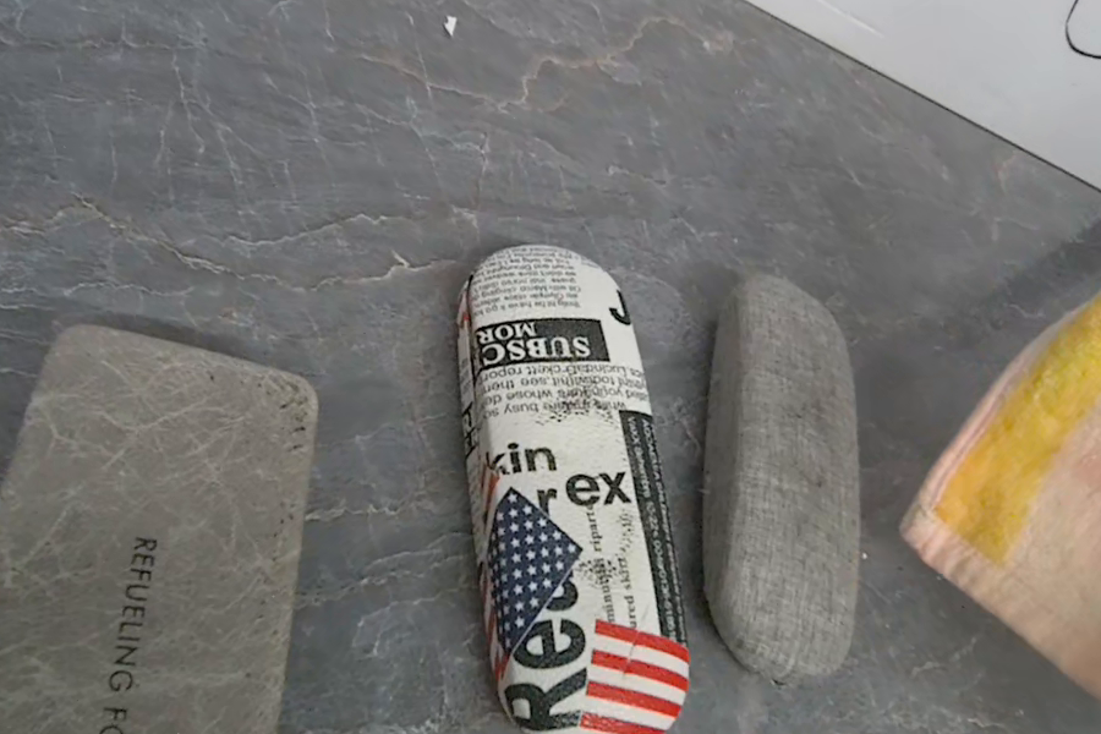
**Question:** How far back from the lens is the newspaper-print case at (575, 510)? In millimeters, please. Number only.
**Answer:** 251

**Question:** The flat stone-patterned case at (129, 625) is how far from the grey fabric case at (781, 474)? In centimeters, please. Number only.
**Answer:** 21.7

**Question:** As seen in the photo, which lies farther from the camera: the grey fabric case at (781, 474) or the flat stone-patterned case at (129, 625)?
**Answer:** grey fabric case

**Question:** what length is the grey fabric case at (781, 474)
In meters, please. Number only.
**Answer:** 0.156

